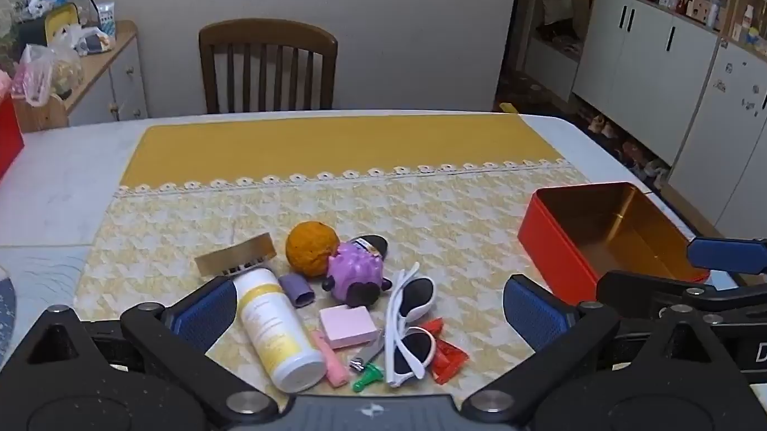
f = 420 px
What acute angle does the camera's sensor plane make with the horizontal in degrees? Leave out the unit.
51
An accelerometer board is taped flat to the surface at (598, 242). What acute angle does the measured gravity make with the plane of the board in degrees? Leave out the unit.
87
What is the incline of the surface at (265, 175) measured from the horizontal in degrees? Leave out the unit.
0
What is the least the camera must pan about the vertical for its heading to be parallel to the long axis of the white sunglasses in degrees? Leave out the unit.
0
